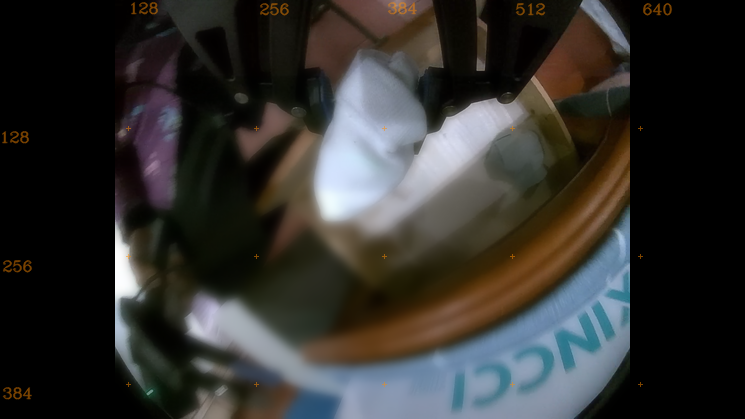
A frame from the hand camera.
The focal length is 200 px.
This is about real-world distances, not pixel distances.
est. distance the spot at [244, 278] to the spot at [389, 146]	9.0 inches
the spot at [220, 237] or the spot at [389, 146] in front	The spot at [389, 146]
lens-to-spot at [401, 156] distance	3.6 inches
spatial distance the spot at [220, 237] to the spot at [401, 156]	8.8 inches
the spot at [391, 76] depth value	3.0 inches
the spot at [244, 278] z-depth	7.5 inches
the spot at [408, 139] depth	3.3 inches
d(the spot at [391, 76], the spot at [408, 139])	1.2 inches
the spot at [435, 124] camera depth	3.6 inches
